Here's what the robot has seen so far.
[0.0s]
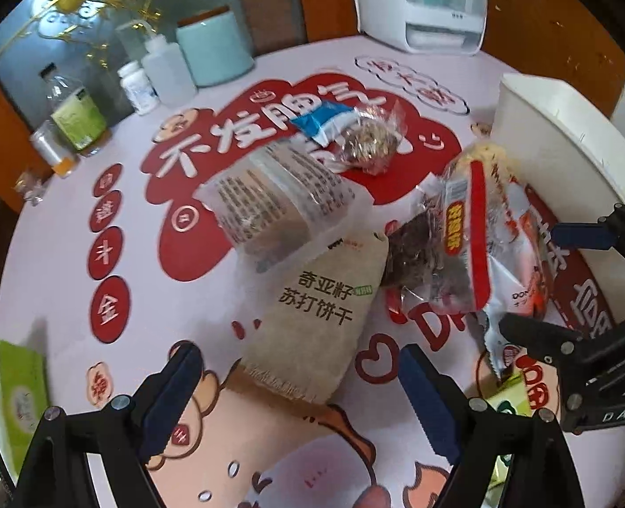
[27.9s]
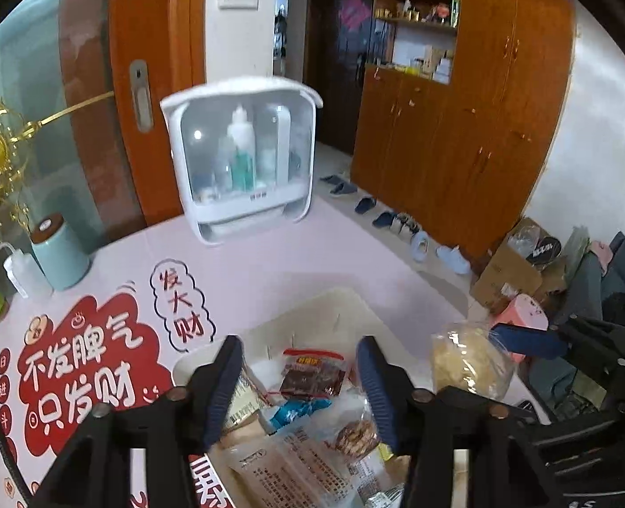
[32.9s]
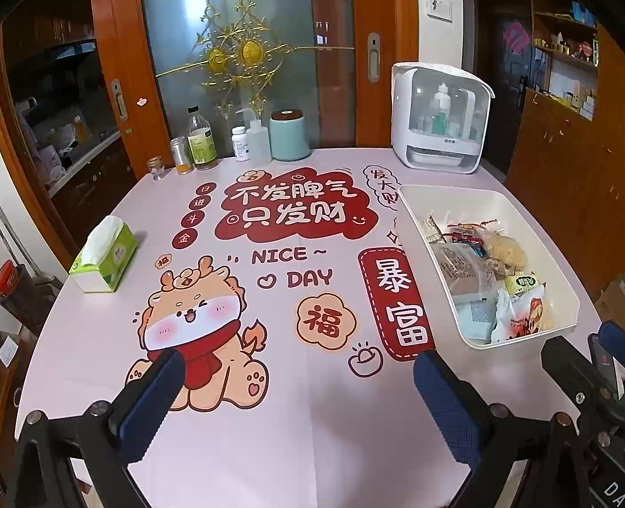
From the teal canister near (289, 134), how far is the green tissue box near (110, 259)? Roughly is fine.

About 53 centimeters

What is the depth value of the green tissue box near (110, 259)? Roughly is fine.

About 40 centimeters

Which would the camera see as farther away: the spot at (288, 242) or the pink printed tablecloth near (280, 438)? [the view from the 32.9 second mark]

The spot at (288, 242)

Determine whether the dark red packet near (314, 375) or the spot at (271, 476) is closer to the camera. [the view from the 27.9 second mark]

The spot at (271, 476)

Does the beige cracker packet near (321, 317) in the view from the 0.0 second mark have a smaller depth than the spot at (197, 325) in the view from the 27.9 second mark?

Yep

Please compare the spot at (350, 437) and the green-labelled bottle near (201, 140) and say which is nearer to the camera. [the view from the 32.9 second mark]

The spot at (350, 437)

